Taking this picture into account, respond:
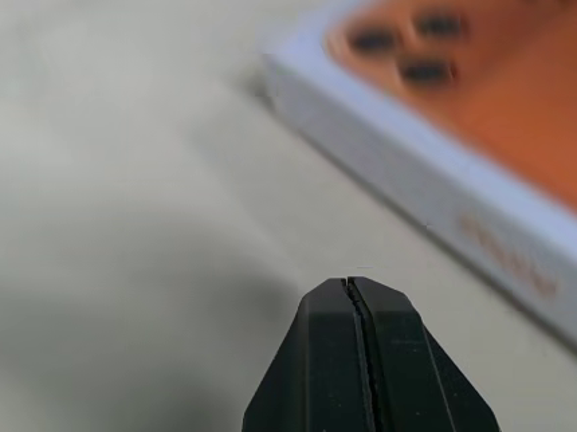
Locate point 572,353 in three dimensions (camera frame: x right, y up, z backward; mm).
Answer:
(65, -31, -117)

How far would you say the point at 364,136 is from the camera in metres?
0.14

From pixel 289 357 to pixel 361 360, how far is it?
0.01m

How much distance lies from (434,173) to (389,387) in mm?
77

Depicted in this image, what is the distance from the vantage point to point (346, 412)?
0.06 metres

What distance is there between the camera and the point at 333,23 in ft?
0.52

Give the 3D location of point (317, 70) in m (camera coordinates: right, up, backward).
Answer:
(0.008, 0.040, -0.148)

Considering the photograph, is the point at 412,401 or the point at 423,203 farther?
the point at 423,203

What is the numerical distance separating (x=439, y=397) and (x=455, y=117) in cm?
9.0

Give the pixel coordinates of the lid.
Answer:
(565, 125)

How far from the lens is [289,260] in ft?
0.43

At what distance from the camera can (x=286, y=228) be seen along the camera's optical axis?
0.450ft

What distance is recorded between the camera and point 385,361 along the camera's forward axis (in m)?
0.07

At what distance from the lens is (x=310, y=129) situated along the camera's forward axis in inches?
6.13

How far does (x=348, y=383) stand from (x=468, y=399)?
1.5 centimetres

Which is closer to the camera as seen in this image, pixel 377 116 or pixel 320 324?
pixel 320 324

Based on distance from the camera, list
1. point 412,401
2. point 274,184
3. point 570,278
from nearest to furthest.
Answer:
point 412,401 → point 570,278 → point 274,184

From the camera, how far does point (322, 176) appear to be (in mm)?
148
